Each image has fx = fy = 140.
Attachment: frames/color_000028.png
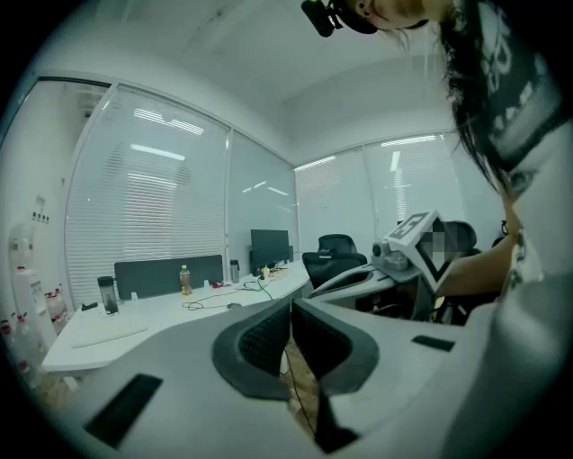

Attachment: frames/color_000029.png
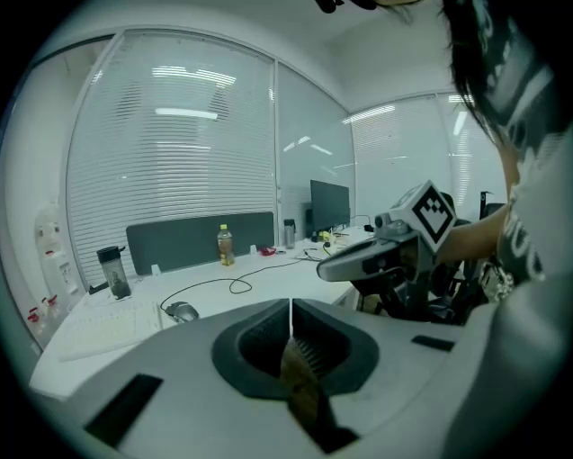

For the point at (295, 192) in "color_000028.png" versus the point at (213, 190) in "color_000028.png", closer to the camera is the point at (213, 190) in "color_000028.png".
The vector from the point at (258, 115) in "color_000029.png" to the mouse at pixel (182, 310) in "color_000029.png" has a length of 1.1m.
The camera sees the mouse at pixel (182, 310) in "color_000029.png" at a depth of 0.3m.
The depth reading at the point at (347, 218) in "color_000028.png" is 1.8m.
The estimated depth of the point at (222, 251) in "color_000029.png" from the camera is 0.6m.
